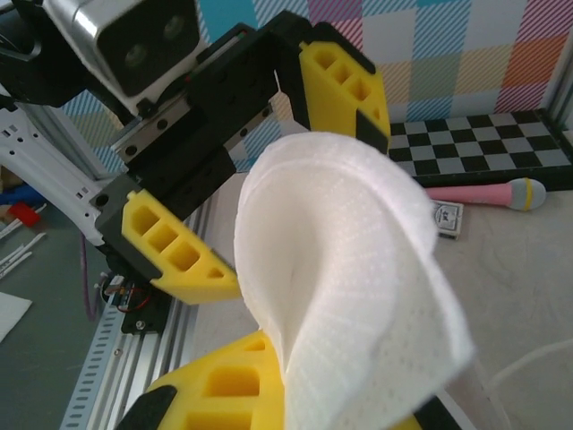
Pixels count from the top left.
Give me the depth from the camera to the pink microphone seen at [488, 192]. 56.6 centimeters or so.
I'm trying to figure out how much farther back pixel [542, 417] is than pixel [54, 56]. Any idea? About 16.9 centimeters further away.
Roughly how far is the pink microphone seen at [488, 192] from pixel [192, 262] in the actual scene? 56.0 centimeters
